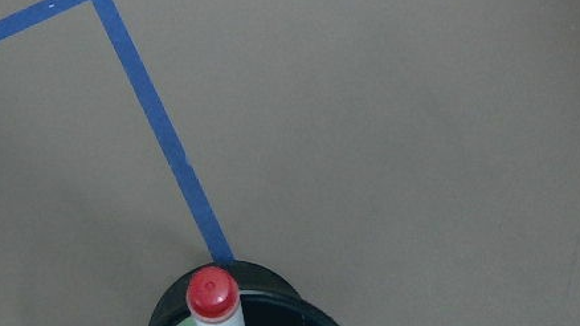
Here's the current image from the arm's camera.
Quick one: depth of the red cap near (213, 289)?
about 179 mm
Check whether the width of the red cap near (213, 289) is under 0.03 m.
yes
